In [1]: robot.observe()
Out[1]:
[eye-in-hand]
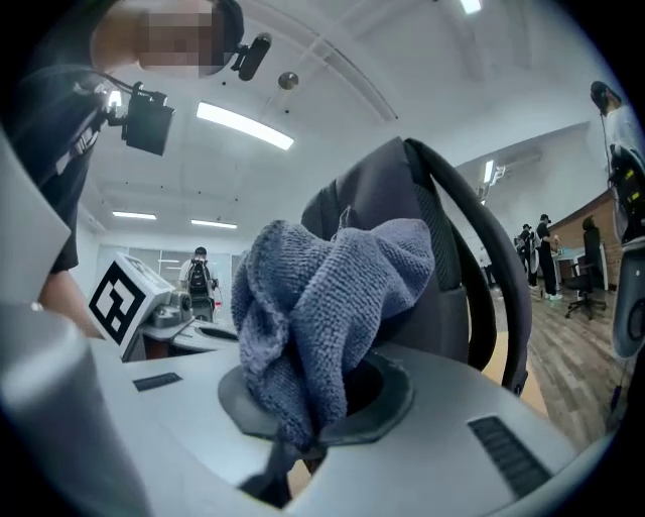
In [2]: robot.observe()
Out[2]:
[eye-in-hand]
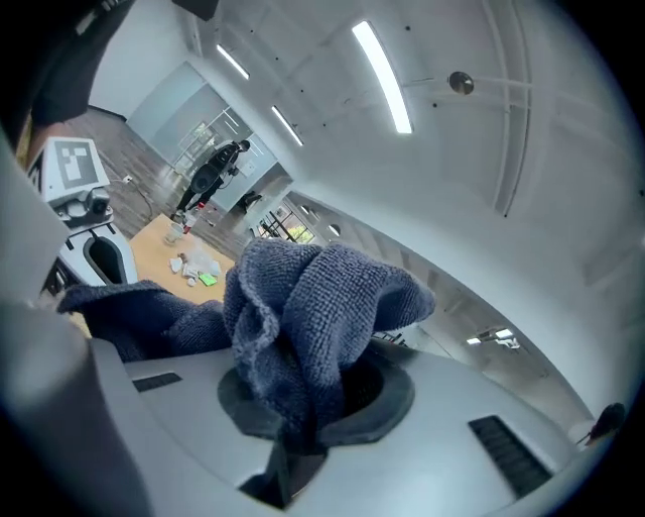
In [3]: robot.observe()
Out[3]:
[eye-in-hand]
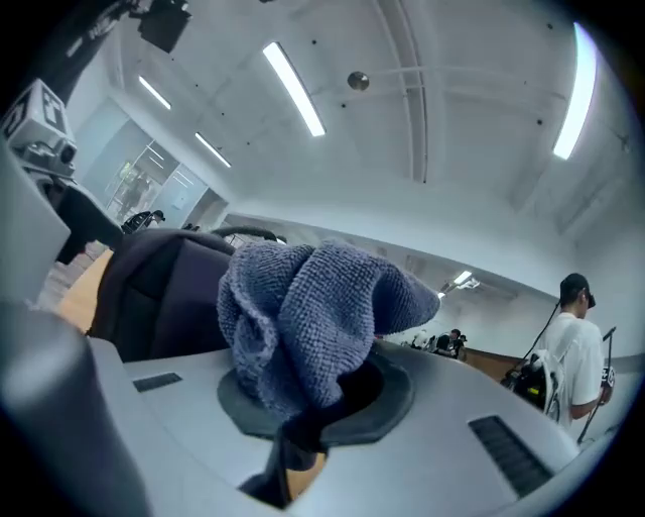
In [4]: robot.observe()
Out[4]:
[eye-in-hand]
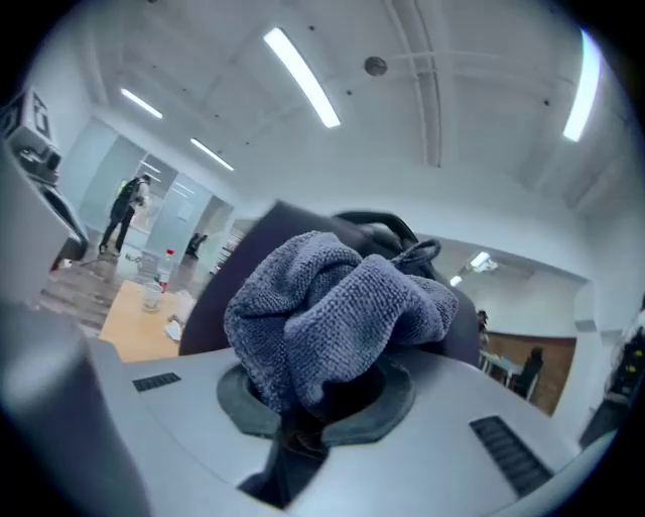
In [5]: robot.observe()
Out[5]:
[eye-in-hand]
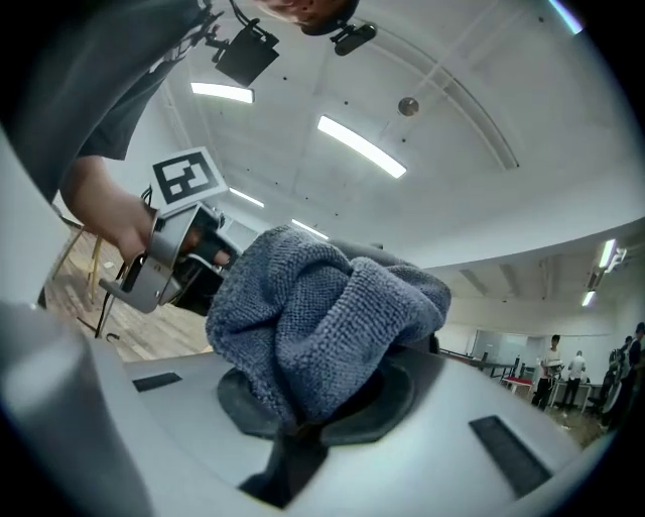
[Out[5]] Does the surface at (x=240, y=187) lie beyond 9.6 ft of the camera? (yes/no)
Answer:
yes
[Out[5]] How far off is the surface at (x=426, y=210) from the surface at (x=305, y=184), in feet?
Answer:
Around 10.2 ft.
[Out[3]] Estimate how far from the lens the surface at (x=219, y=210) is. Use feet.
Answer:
The camera is 15.8 ft from the surface at (x=219, y=210).
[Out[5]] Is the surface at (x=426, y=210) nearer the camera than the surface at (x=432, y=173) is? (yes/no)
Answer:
no
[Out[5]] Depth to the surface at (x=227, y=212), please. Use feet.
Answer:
Around 16.9 ft.
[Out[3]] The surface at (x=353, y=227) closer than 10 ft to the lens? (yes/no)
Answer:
yes
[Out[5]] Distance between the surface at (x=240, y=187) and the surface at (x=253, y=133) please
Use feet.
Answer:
Estimated: 9.5 ft.
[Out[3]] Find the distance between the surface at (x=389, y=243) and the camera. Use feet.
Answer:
The surface at (x=389, y=243) sits about 6.6 ft away.
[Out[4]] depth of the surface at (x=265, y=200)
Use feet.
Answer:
Depth: 13.2 ft.
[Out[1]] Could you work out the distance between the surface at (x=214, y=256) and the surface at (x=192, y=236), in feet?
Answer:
The distance is about 3.3 ft.
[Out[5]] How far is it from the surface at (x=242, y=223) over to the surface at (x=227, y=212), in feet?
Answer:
About 2.5 ft.
